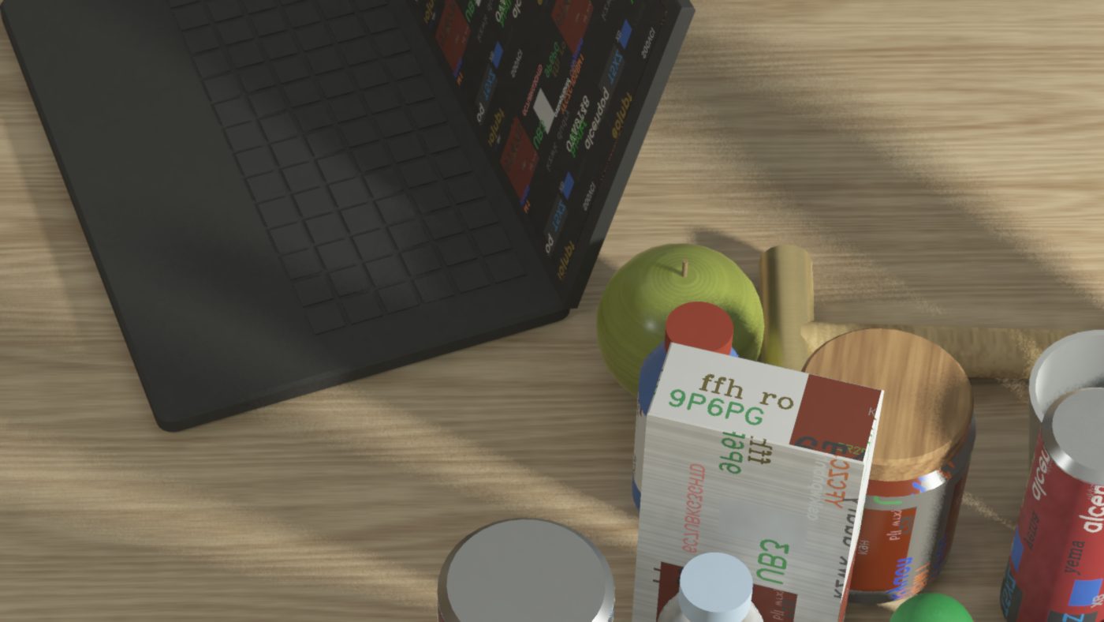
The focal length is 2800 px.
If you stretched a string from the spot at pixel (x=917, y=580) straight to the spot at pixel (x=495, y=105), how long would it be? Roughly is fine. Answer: About 1 ft.
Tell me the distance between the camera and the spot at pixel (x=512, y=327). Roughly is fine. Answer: About 5 ft.
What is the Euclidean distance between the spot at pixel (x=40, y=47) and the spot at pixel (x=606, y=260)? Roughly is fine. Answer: I get 1 ft.
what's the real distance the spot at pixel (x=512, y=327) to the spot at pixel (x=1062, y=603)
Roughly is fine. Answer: 1 ft or so.
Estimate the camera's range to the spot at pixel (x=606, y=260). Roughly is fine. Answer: 5 ft, roughly.
